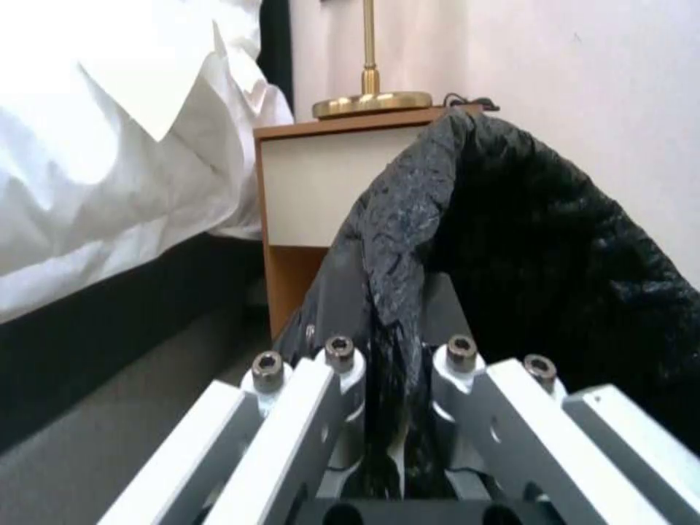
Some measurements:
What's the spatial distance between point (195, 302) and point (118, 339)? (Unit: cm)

Approx. 15.2 cm

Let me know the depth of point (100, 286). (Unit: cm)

Approx. 45.2 cm

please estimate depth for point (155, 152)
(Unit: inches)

Approx. 18.0 in

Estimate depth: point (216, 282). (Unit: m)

Approx. 0.679 m

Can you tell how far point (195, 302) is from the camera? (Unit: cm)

Approx. 63.8 cm

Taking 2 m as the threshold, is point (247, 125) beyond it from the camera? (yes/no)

No

